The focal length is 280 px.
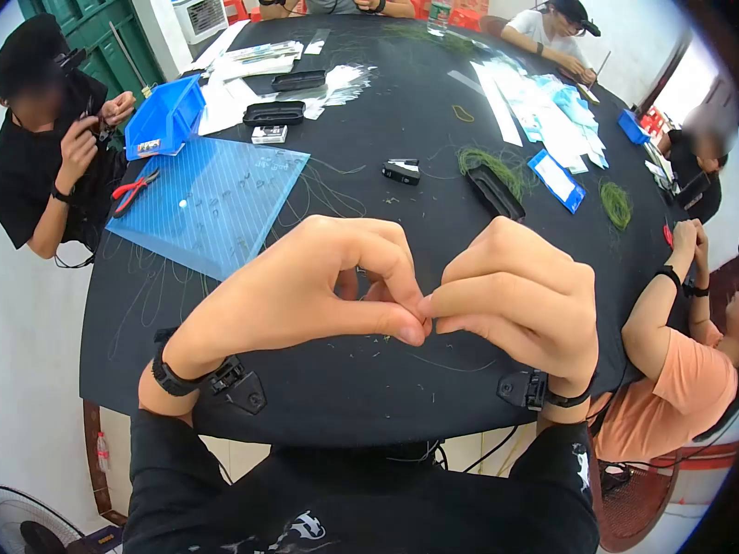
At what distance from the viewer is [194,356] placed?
0.126 metres

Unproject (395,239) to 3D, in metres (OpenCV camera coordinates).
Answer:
(0.014, -0.020, 0.152)

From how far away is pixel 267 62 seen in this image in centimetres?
47.5

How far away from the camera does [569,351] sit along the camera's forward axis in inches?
3.91

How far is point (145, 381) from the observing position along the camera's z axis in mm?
197

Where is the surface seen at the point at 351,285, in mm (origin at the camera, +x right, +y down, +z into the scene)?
(-11, 5, 175)

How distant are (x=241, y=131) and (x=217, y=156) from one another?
0.065 m

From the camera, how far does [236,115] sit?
16.57 inches

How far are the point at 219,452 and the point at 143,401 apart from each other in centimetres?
86.7

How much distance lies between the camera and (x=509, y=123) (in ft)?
1.623

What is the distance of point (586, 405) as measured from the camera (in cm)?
23.4

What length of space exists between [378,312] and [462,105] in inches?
21.97

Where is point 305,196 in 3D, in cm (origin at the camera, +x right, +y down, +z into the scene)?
(-8.9, -11.3, 38.0)

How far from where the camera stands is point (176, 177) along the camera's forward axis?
37.5cm

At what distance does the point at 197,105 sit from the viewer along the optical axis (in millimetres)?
399
